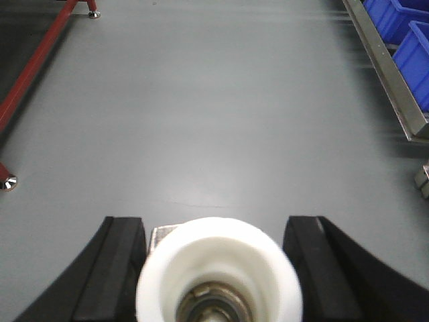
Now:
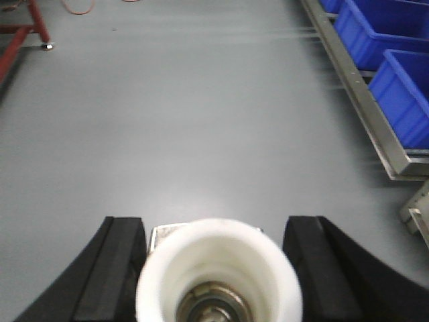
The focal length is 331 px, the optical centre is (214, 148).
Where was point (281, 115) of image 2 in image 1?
[307, 88]
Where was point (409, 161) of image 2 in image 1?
[426, 122]
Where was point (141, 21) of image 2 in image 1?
out of view
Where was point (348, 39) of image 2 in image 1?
[376, 15]
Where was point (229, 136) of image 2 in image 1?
[256, 104]
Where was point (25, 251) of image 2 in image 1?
[70, 187]
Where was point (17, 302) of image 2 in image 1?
[63, 227]
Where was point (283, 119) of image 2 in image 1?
[308, 92]
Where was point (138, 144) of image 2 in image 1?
[172, 106]
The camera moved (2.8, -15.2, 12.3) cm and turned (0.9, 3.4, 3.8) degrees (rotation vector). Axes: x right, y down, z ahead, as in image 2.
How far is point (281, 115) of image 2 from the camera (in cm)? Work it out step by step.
Match in image 1: (307, 88)
Lens distortion: small
Corrected for the turn = (307, 88) rotated by (-0.9, -3.4, -3.8) degrees = (282, 89)
Disparity in y = 89 - 115 = -26 px
Pixels from centre = 89 - 148 = -59 px
Depth = (focal length * move down - pixels from centre * move ahead) / disparity = (331 * (-15.2) - (-59) * 12.3) / (-26) = (-5031.2 - (-725.7)) / (-26) = -4305.5 / (-26) = 165.6 cm
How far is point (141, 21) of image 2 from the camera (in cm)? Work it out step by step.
Match in image 1: out of view, so can't triangulate
Depth ~ 214.0 cm
